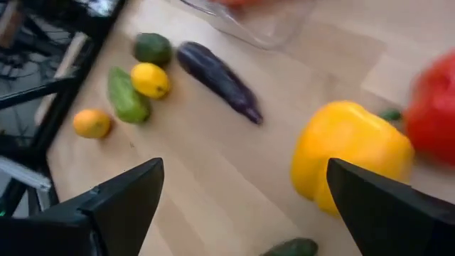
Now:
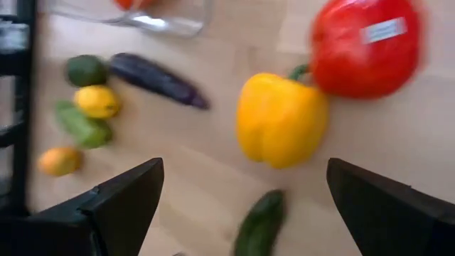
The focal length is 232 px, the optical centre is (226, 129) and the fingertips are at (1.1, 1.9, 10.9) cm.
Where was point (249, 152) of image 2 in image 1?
[300, 184]
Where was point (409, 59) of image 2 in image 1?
out of view
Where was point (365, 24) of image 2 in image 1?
out of view
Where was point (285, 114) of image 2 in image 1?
[368, 154]
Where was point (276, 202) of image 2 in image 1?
[308, 253]
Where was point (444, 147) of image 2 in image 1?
out of view
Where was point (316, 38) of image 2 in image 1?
[435, 81]
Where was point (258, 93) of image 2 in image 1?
[339, 121]
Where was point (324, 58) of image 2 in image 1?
[437, 106]
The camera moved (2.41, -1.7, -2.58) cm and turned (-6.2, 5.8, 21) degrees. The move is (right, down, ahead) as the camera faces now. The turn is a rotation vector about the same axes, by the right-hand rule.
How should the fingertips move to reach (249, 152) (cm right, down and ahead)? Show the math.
In image 1: (300, 184)
Lens distortion: small
Without the rotation = (300, 184) rotated by (6.2, -5.8, -21) degrees = (284, 133)
Parallax in x = 284 - 249 = 35 px
Pixels from centre = 284 - 226 = 58 px
Depth = (focal length * move right - pixels from centre * move ahead) / parallax = (232 * 2.41 - 58 * (-2.58)) / 35 = (559.12 - (-149.64)) / 35 = 708.76 / 35 = 20.3 cm
Right of the camera = (x - centre x) * depth / focal length = (249 - 226) * 20.3 / 232 = 2.0 cm
Down from the camera = (y - centre y) * depth / focal length = (152 - 129) * 20.3 / 232 = 2.0 cm
From the fingertips = (right, down, depth) - fingertips = (2.0, 2.0, 20.3) - (1.1, 1.9, 10.9) = (0.9, 0.1, 9.4) cm
Between the fingers? no
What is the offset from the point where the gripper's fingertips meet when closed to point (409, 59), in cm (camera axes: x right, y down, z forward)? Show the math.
In image 1: out of view, so can't triangulate
Depth: about 15.4 cm
Right of the camera: about 12.3 cm
Down from the camera: about -4.7 cm
From the fingertips = (right, down, depth) - fingertips = (12.3, -4.7, 15.4) - (1.1, 1.9, 10.9) = (11.2, -6.6, 4.5) cm
Between the fingers? no
